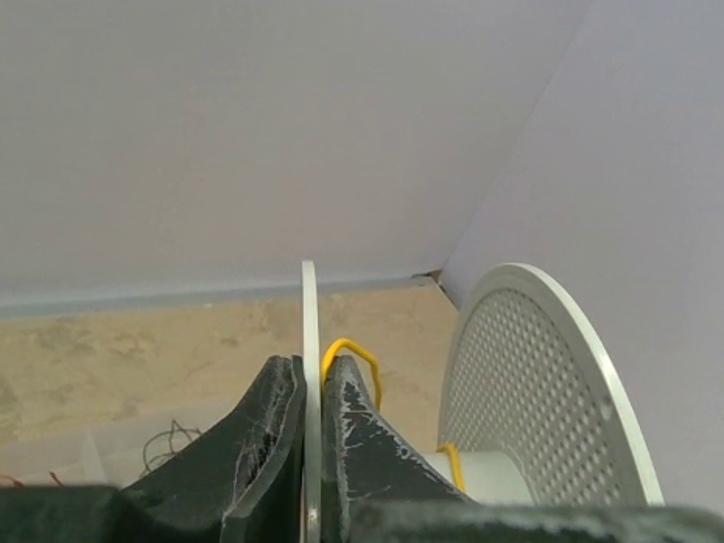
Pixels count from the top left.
camera depth of the white perforated plastic spool at (537, 406) = 17cm
lateral move to align with the white perforated plastic spool at (537, 406) = right: 6cm
